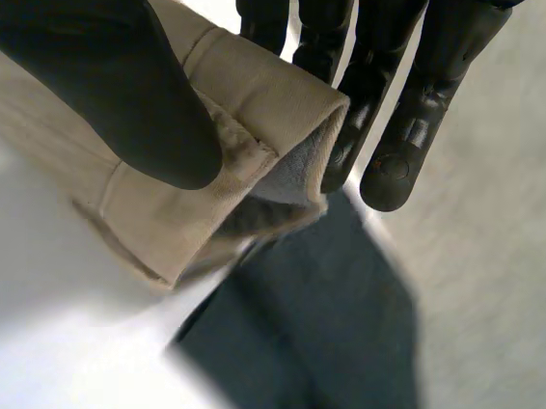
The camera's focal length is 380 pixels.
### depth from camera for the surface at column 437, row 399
about 0.678 metres

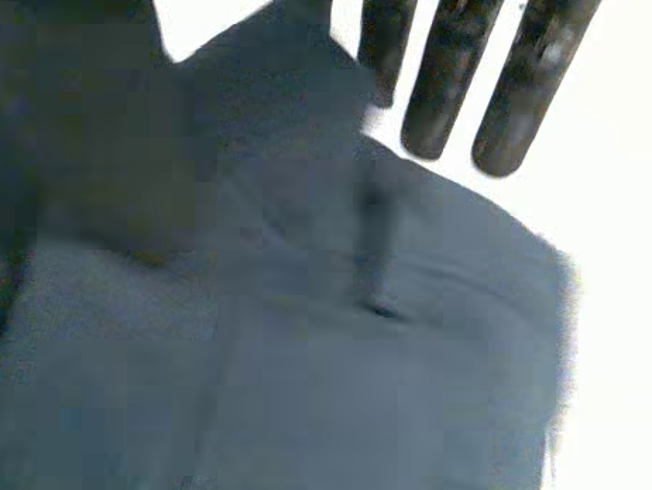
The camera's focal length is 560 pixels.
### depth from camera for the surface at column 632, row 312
about 0.584 metres

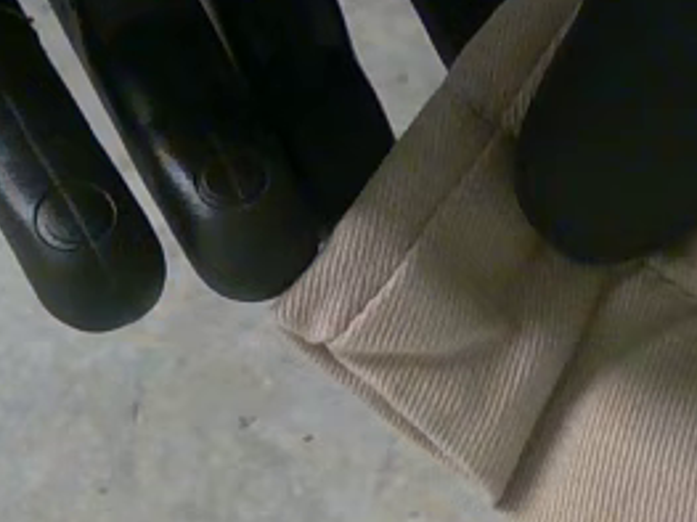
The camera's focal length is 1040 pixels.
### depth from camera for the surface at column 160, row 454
about 0.474 metres

